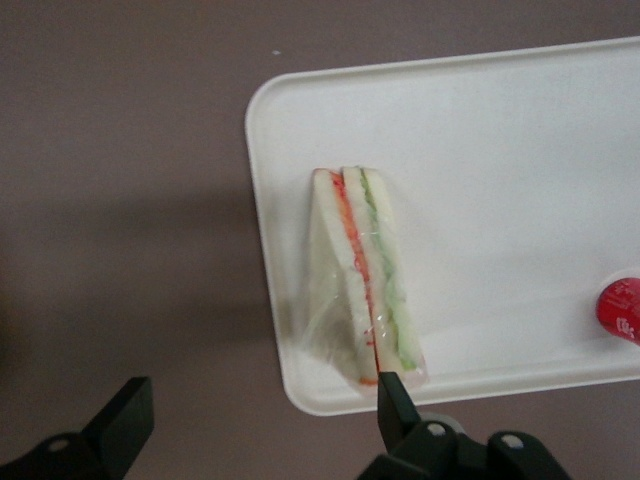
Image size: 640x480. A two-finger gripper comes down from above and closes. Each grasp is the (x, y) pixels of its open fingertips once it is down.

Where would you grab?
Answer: [[323, 385], [435, 298]]

